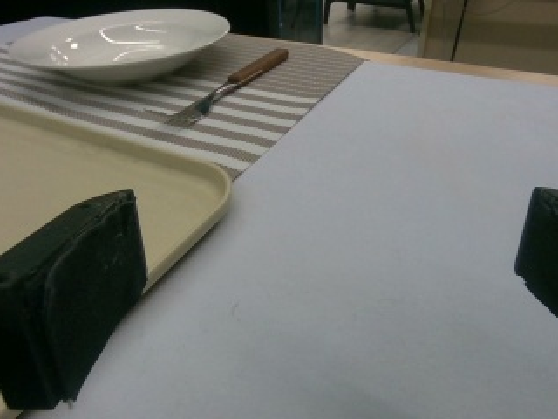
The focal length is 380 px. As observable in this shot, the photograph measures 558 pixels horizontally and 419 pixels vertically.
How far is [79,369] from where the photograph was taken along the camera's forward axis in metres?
0.066

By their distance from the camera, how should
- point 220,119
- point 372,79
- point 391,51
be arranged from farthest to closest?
point 391,51, point 372,79, point 220,119

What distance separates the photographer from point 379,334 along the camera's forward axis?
152mm

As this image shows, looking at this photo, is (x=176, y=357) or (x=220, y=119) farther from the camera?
(x=220, y=119)

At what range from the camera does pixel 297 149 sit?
0.890 ft

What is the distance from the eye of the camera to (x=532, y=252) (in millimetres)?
79

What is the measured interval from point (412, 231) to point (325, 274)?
5.6 cm

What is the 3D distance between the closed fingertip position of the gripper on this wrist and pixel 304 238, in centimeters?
8.8

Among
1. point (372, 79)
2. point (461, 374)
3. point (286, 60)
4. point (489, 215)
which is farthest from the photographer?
point (286, 60)

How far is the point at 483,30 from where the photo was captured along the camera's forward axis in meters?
1.235

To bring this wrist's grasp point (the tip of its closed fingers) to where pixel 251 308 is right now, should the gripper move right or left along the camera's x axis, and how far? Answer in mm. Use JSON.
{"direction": "left", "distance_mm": 28}

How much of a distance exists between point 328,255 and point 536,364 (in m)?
0.096

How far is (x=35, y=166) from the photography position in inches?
10.45

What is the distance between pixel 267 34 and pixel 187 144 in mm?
1444

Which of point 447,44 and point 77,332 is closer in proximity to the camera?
point 77,332

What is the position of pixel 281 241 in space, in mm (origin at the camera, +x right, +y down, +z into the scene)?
(2, 17, 199)

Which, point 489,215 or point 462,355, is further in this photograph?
point 489,215

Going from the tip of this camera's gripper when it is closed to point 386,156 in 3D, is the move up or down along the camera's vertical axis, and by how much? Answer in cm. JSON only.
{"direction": "up", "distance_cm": 4.5}

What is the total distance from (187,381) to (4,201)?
0.174 meters

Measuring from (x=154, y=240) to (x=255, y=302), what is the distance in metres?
0.068

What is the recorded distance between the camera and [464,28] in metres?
1.257

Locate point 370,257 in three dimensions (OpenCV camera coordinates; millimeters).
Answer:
(46, 24, 185)

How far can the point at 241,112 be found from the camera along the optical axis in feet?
1.054

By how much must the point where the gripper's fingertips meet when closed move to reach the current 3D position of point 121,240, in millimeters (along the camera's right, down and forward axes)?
(-48, -2, -32)

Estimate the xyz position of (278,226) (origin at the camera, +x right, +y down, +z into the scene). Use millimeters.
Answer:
(0, 9, 208)

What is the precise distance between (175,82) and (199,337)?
11.66 inches

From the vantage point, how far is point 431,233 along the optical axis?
19.6cm
